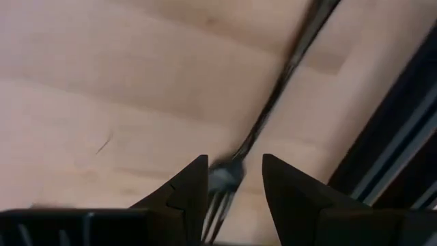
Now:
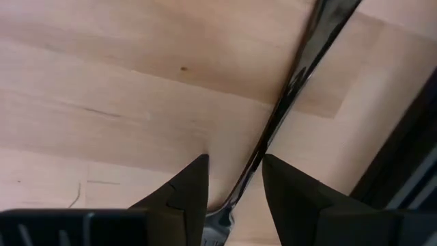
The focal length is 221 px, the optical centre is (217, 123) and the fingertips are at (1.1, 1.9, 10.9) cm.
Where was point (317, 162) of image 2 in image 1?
[322, 118]
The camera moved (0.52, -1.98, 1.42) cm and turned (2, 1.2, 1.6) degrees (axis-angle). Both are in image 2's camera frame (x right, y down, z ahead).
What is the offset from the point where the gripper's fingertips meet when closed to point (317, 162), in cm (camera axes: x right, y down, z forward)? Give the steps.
Same point in image 1: (322, 118)
Lens distortion: small
Corrected for the turn = (322, 118) rotated by (-2, -1.2, -1.6) degrees = (316, 123)
Parallax in y = 123 - 162 = -39 px
Pixels from centre = 123 - 123 = 0 px
Depth = (focal length * move down - pixels from centre * move ahead) / parallax = (221 * (-1.98) - 0 * 1.42) / (-39) = (-437.58 - 0) / (-39) = -437.58 / (-39) = 11.2 cm
Right of the camera = (x - centre x) * depth / focal length = (317 - 217) * 11.2 / 221 = 5.1 cm
Down from the camera = (y - centre y) * depth / focal length = (162 - 123) * 11.2 / 221 = 2.0 cm
Offset = (right, down, depth) - fingertips = (5.1, 2.0, 11.2) - (1.1, 1.9, 10.9) = (4.0, 0.1, 0.3) cm
Between the fingers? maybe
